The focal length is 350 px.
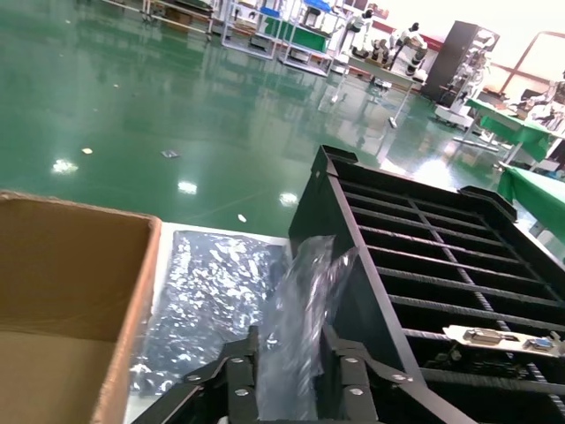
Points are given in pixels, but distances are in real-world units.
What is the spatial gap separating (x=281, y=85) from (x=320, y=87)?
89.1cm

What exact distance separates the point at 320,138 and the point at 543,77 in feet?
18.529

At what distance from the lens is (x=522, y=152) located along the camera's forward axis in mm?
4983

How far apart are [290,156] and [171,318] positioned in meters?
2.507

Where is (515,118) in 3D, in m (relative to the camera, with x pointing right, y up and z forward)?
(3.200, 1.250, 4.666)

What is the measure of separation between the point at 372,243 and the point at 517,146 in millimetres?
5196

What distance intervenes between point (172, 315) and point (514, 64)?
8375 mm

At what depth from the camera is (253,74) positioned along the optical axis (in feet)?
15.904

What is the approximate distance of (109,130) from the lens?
223.8cm

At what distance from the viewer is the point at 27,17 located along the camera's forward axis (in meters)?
3.765

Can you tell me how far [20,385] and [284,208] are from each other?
185.3 cm

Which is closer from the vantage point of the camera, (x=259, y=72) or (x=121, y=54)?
(x=121, y=54)

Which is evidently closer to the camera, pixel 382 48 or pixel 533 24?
pixel 382 48

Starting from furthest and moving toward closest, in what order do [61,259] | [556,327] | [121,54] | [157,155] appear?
[121,54] → [157,155] → [556,327] → [61,259]

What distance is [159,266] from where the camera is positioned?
1.419 ft

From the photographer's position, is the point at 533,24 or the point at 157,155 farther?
the point at 533,24

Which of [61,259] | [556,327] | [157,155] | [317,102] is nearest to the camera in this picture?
[61,259]

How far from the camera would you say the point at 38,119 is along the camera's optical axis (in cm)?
206.8

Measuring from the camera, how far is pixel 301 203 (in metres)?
0.538

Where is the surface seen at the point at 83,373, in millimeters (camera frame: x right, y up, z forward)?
(-173, -143, 300)

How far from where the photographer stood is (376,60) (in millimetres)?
4691

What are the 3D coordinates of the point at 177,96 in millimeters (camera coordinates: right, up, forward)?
(-947, 1044, 3166)

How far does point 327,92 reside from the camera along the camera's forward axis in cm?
537.5
